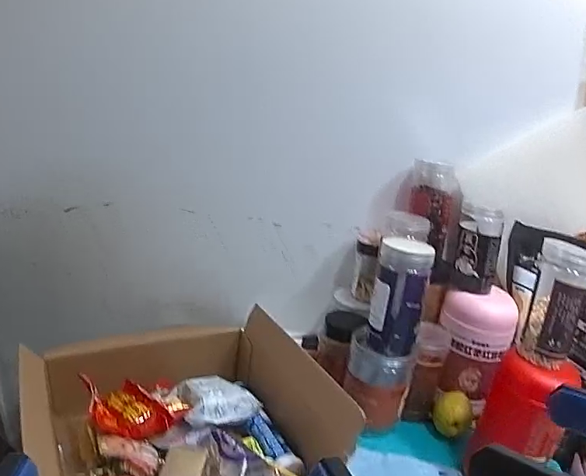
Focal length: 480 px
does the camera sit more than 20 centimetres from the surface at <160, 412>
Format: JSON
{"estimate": true}
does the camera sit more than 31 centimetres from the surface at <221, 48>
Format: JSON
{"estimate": true}
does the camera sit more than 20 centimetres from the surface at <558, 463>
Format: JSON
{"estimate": true}
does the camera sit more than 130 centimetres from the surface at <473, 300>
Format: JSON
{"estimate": false}
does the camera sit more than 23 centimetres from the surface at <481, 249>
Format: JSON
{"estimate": true}
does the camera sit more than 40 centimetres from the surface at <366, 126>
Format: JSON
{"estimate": true}
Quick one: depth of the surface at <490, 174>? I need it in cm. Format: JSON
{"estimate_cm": 59.7}
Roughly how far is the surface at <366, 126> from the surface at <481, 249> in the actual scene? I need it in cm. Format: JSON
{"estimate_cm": 21.4}
